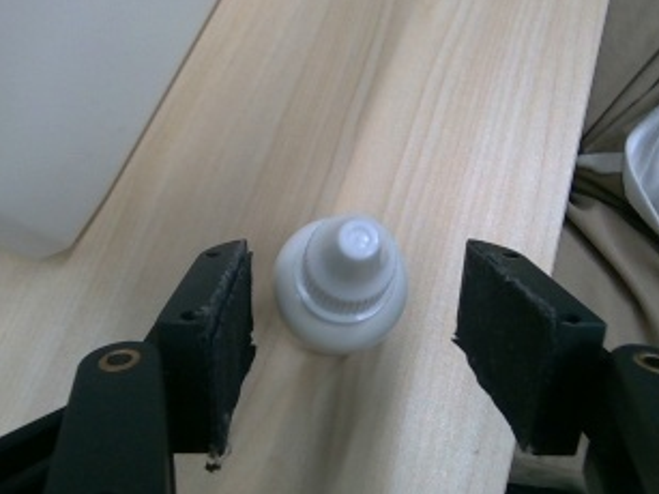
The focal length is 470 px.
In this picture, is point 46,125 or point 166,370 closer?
point 166,370

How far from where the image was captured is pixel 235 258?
9.5cm

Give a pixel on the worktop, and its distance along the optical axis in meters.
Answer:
(419, 117), 0.175 meters

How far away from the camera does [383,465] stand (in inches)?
5.64

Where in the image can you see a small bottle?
[342,284]

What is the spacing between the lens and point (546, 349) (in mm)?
73

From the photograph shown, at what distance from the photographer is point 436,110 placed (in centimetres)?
17.6

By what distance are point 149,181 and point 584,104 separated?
0.544 ft

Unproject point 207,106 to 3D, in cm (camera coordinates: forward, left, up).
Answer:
(16.9, 4.5, 5.1)

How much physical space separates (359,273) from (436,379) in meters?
0.060

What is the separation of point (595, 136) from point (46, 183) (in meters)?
0.307

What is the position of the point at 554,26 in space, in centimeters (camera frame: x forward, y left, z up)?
(19.0, -9.1, 8.9)

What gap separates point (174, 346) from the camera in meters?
0.071

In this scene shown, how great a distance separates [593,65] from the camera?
0.613ft

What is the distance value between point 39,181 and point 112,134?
30 mm

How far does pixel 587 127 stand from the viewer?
0.302 metres

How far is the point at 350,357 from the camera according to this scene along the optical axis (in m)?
0.151

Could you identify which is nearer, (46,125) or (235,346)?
(235,346)

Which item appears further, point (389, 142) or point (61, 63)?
point (389, 142)
